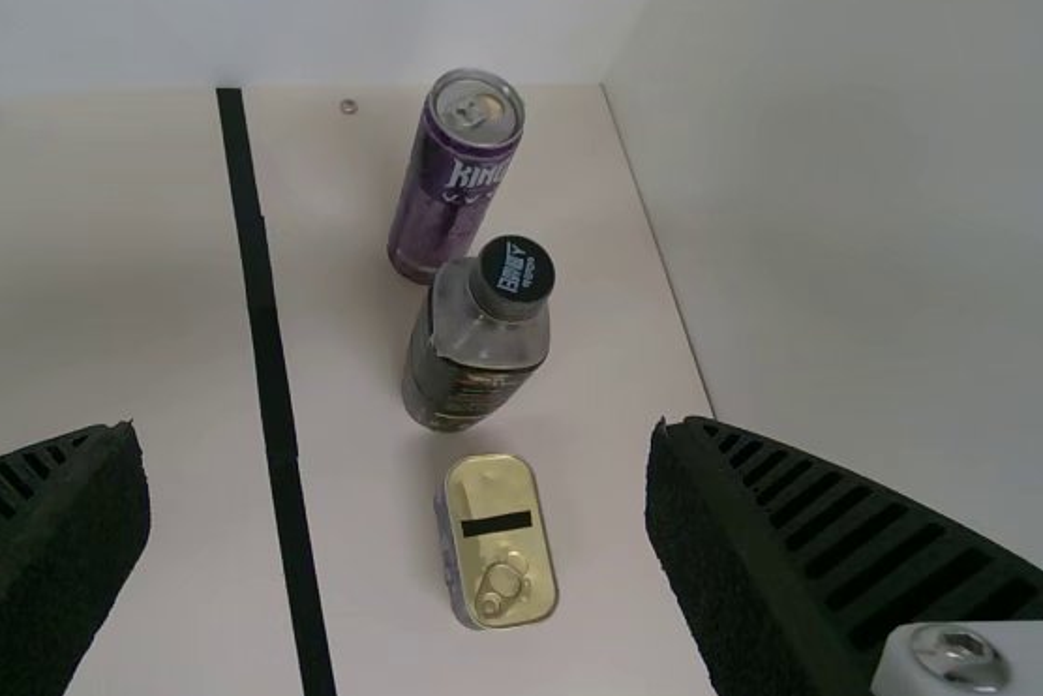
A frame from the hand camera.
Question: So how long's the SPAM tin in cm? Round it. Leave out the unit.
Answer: 10

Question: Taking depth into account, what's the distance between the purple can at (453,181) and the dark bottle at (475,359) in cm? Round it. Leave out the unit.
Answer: 11

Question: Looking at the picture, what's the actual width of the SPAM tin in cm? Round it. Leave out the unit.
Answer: 6

